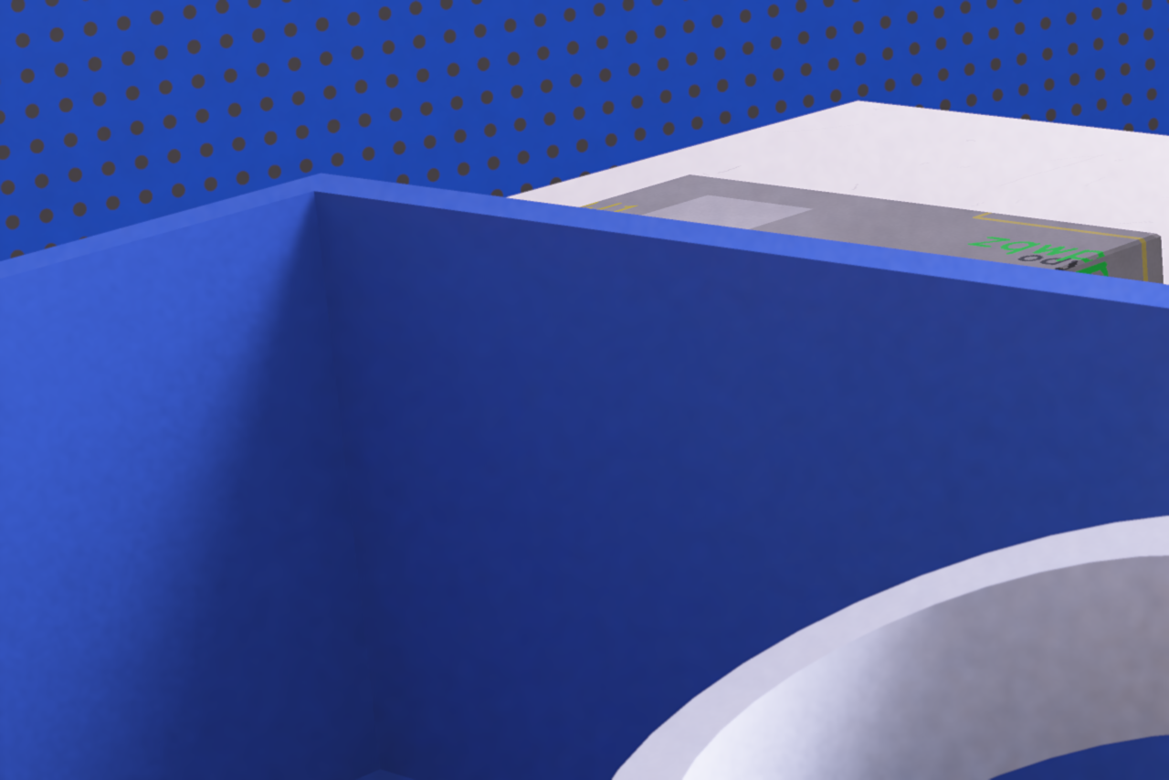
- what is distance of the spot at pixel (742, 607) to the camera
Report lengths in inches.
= 24.9
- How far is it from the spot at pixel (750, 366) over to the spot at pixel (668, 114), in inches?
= 150.1
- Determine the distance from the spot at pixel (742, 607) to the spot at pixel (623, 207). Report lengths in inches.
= 12.0
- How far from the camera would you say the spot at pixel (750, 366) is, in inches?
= 24.3
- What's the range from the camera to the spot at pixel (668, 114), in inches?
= 173.8
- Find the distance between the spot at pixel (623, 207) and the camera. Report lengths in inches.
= 36.4
